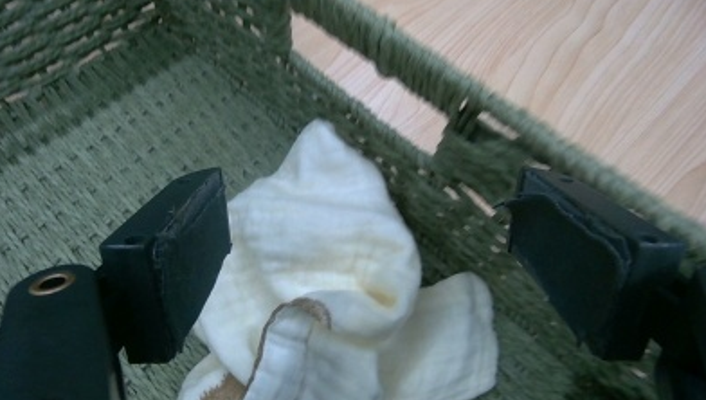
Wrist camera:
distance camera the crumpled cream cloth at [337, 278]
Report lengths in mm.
Approximately 169 millimetres.
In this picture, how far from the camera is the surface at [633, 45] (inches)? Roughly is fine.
12 inches.
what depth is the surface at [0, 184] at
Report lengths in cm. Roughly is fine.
Somewhere near 21 centimetres.
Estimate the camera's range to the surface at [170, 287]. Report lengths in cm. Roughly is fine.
Close to 7 centimetres.
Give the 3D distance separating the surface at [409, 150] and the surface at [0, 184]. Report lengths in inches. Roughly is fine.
Straight line: 9 inches.
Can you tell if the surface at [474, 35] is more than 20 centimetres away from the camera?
Yes.
